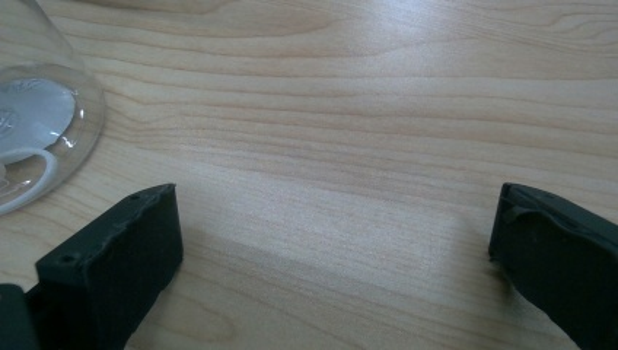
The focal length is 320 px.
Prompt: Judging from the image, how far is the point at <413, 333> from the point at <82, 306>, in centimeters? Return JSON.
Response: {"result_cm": 7.7}

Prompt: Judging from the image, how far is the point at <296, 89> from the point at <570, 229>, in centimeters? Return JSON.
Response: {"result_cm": 9.5}

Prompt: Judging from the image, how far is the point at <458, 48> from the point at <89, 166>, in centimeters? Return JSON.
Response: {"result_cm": 15.1}

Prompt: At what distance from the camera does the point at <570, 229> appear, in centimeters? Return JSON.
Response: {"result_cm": 6.3}

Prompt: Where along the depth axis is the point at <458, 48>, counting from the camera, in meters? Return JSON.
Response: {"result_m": 0.135}

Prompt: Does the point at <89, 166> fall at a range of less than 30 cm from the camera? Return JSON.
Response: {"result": true}

